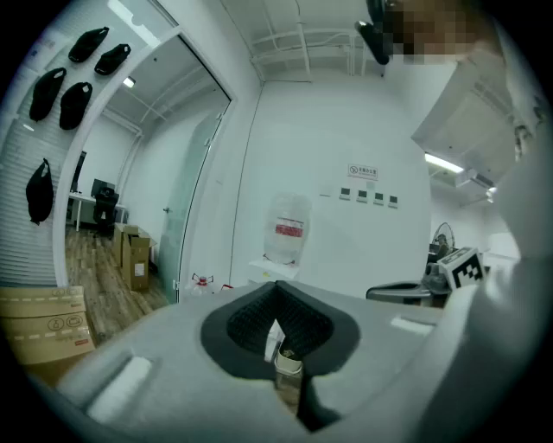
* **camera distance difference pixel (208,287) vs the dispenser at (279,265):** 19.8 centimetres
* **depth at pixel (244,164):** 124.7 centimetres
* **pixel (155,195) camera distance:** 178.9 centimetres
